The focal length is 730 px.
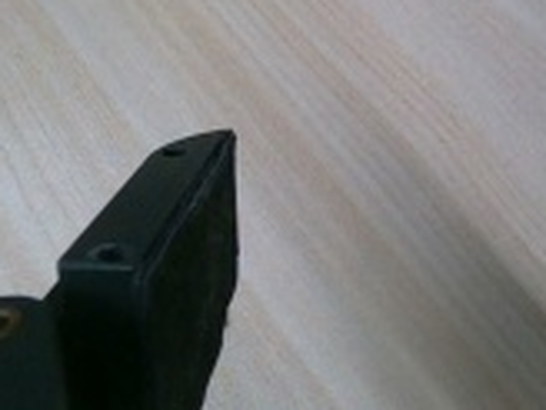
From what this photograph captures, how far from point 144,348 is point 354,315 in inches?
3.25

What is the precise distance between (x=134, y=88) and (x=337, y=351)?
0.253ft

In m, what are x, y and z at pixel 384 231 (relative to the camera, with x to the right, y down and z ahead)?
(0.024, 0.005, 0.151)

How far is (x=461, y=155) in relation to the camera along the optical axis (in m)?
0.149

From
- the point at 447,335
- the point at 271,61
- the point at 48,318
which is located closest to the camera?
the point at 48,318

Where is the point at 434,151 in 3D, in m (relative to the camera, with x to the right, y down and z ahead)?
(0.035, -0.011, 0.151)

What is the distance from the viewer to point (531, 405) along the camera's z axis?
0.445 ft

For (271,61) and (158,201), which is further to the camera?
(271,61)

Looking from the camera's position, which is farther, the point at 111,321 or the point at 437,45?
the point at 437,45

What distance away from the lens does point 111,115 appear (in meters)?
0.174

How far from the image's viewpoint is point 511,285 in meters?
0.141

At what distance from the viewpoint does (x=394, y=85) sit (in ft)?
0.515

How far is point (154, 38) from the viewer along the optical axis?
6.92 inches

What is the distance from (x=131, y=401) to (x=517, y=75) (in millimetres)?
110

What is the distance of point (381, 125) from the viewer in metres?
0.156

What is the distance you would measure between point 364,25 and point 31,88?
0.082 meters

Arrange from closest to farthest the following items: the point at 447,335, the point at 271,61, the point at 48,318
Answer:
1. the point at 48,318
2. the point at 447,335
3. the point at 271,61

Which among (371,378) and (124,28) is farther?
(124,28)

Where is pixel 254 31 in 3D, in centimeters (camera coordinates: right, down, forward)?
(-0.4, -4.1, 16.9)

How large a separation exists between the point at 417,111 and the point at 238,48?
0.149 ft

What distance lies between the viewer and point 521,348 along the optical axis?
13.8 cm

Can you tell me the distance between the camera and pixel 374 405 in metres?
0.144
